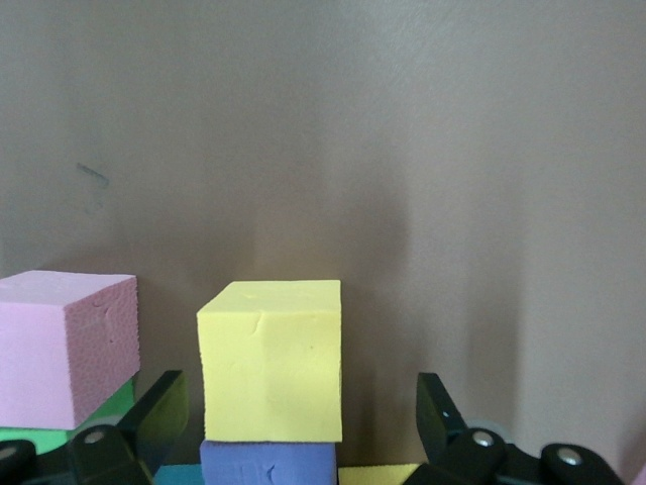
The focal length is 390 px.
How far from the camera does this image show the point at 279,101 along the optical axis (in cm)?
21.0

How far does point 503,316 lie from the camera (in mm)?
224

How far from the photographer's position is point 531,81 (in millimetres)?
205

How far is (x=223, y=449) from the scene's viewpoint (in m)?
0.171

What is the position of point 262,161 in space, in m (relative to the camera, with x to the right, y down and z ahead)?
(-0.035, -0.047, 0.215)

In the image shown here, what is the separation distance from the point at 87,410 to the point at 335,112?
0.193 metres

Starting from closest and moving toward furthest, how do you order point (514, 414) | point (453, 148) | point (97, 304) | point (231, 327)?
point (231, 327), point (97, 304), point (453, 148), point (514, 414)

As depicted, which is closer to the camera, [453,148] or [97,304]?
[97,304]

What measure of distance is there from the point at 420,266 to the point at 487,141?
7.6 centimetres

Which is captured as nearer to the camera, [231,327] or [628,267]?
[231,327]

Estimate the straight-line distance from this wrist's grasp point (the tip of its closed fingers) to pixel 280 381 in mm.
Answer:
11

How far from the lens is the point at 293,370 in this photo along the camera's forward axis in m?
0.165

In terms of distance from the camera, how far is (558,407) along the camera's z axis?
23.1 cm

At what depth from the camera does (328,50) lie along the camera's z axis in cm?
20.5

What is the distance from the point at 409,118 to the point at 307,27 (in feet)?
0.235

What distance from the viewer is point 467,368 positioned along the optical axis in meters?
0.229

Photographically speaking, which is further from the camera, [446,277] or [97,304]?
[446,277]

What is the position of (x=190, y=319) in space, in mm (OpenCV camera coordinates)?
(-80, 43, 229)

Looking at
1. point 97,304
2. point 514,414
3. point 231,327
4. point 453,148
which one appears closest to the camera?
point 231,327

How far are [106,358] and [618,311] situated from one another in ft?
0.925

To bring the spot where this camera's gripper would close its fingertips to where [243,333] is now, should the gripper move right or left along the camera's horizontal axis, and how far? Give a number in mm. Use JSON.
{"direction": "left", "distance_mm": 23}

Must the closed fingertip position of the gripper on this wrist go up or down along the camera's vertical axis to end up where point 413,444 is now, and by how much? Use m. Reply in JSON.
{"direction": "down", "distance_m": 0.058}

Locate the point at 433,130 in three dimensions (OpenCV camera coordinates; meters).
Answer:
(0.058, -0.062, 0.210)

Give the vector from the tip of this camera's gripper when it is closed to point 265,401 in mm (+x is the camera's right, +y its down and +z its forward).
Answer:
(-15, 3, 1)

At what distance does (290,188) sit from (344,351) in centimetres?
9.9

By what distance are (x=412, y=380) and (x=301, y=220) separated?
0.376 feet

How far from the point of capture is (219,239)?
22.2 centimetres
